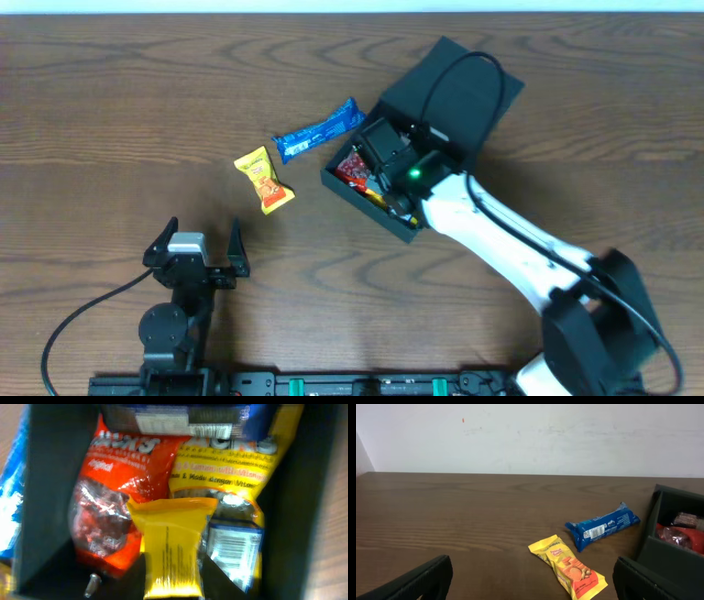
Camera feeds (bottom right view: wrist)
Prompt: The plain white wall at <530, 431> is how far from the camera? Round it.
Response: 55 cm

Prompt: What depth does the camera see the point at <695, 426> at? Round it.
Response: 54 cm

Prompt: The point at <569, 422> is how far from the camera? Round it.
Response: 53 cm

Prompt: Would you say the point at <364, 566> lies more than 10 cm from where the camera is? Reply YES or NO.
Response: YES

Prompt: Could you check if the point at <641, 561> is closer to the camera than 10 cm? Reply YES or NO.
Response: NO

